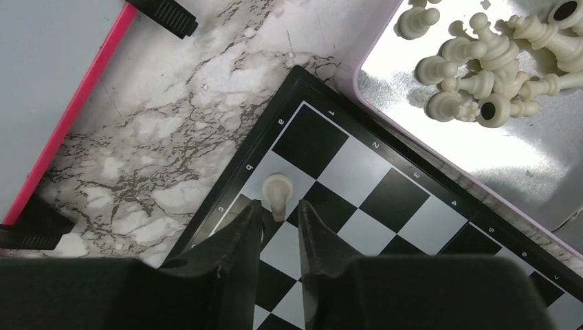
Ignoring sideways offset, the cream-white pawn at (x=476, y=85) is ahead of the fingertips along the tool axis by 5.8 cm.
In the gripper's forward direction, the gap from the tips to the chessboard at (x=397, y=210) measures 1.5 cm.
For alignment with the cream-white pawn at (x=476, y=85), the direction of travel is right.
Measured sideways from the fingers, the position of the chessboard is 7.1 cm to the right.
